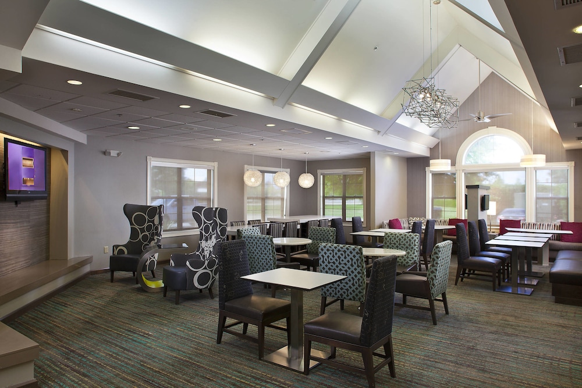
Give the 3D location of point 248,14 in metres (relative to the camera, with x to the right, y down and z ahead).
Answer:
(-0.49, -2.10, 4.61)

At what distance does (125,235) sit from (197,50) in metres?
4.85

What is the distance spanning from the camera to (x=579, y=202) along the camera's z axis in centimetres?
916

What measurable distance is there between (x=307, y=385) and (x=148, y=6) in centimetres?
377

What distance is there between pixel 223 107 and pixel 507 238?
5.32 m

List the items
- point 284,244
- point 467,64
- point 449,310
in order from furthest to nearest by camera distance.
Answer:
point 467,64
point 284,244
point 449,310

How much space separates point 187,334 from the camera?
13.6 feet

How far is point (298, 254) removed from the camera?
22.9 ft

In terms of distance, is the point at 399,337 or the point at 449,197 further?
the point at 449,197

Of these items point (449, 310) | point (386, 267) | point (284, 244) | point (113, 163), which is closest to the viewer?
point (386, 267)

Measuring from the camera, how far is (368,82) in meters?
7.22

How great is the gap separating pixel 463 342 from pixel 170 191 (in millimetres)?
6667

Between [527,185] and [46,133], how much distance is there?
10390mm

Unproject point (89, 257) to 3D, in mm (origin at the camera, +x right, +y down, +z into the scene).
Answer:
(-3645, 1157, 7105)

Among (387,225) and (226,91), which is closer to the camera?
(226,91)

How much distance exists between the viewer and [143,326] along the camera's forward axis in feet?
14.5

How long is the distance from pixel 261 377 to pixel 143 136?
5.51 meters

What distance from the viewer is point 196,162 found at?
911 centimetres

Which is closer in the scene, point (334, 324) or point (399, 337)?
point (334, 324)

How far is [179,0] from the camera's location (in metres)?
4.00

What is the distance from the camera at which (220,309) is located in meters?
3.82

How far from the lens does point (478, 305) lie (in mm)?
5324

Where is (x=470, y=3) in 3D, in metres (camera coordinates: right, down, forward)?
(2.09, -2.21, 4.57)
